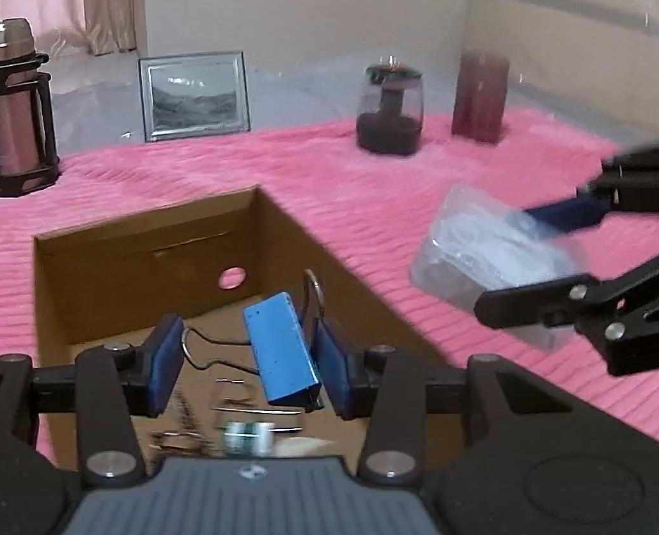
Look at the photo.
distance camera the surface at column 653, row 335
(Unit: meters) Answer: ~0.135 m
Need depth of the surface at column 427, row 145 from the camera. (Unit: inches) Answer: ~35.4 in
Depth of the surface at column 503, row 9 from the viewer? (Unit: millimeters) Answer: ~1525 mm
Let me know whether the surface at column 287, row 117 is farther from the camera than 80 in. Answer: no
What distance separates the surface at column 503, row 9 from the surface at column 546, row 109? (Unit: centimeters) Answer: ~54.4 cm
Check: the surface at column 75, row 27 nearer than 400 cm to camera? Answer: yes
